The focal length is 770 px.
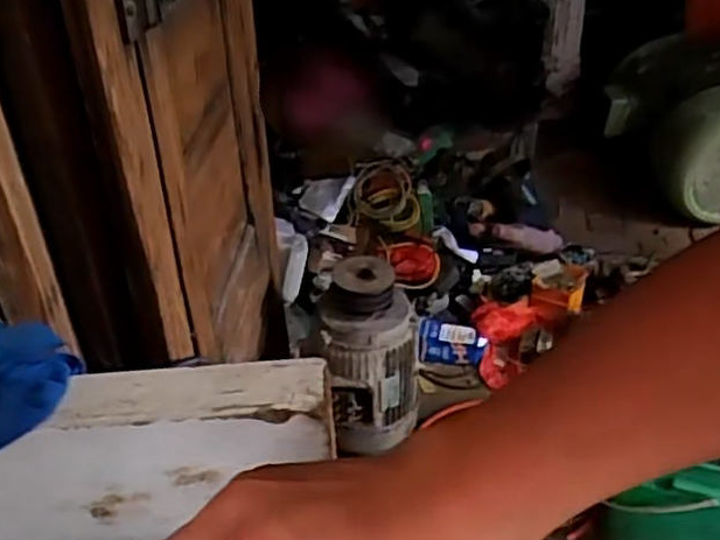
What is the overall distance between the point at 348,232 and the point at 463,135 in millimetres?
334

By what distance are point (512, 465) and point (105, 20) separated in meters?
0.550

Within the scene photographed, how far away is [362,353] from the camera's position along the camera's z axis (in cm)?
129.2

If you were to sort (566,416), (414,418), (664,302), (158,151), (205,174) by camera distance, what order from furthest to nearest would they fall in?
(414,418), (205,174), (158,151), (664,302), (566,416)

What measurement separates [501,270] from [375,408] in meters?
0.446

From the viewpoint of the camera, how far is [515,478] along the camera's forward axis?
0.874 ft

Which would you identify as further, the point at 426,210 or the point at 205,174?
the point at 426,210

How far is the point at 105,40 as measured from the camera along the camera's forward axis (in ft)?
2.180

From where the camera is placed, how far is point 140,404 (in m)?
0.527

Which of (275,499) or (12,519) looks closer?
(275,499)

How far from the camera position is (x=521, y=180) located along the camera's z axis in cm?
168.1

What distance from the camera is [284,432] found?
527 mm

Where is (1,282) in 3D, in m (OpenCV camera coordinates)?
(-0.346, 0.012, 0.719)

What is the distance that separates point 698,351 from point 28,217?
61.6 centimetres

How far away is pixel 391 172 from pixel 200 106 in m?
0.660

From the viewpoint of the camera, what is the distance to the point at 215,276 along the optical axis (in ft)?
3.534

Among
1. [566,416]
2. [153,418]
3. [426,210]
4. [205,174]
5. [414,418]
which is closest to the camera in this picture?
[566,416]

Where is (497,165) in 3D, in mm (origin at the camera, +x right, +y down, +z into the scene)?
(288, -220, 1667)

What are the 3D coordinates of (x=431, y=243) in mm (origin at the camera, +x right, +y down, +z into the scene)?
(143, -53, 1589)

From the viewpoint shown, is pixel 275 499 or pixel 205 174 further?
pixel 205 174

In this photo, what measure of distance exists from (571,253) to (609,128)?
0.966 feet

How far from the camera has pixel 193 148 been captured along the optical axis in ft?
3.174

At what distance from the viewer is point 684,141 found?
5.178ft
